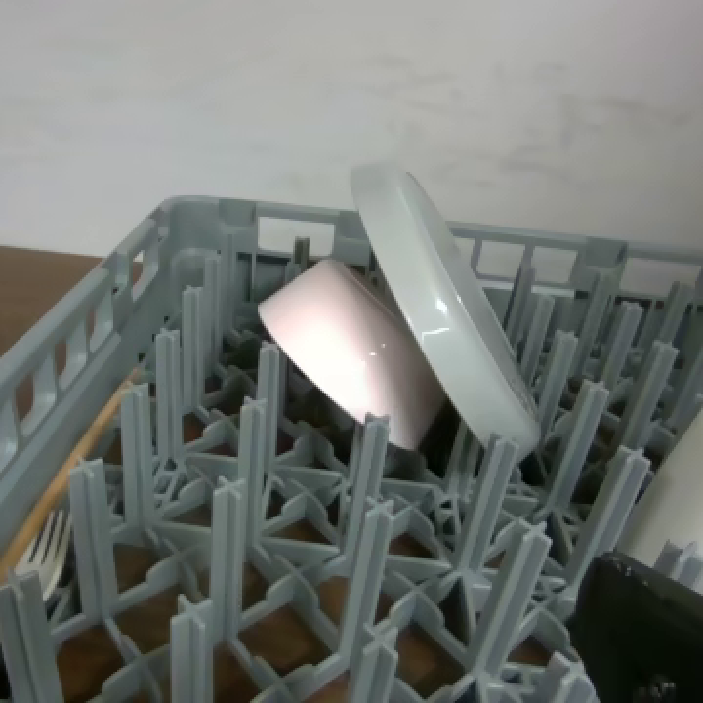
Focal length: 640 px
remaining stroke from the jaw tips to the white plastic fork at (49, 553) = 14.4 cm
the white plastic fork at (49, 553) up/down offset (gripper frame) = 12.7 cm down
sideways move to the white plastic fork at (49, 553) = 10.4 cm left
